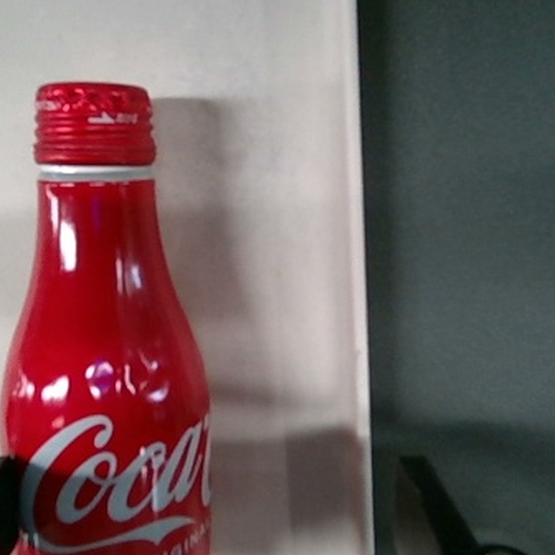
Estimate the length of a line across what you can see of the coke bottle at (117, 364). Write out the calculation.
Physical size ≈ 4.4 cm
Opposite edges: (7, 366), (202, 363)
Size in pixels = √((202 - 7)² + (366 - 363)²) = 195 px
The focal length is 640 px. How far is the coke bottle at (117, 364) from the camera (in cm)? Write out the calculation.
Depth = focal length × physical size / size in pixels = 640 × 4.4 / 195 = 14.4 cm
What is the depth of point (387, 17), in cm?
16.2
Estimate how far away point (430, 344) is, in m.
0.170
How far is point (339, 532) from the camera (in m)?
0.180
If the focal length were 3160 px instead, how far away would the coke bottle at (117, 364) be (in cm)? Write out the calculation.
Depth = focal length × physical size / size in pixels = 3160 × 4.4 / 195 = 71.3 cm
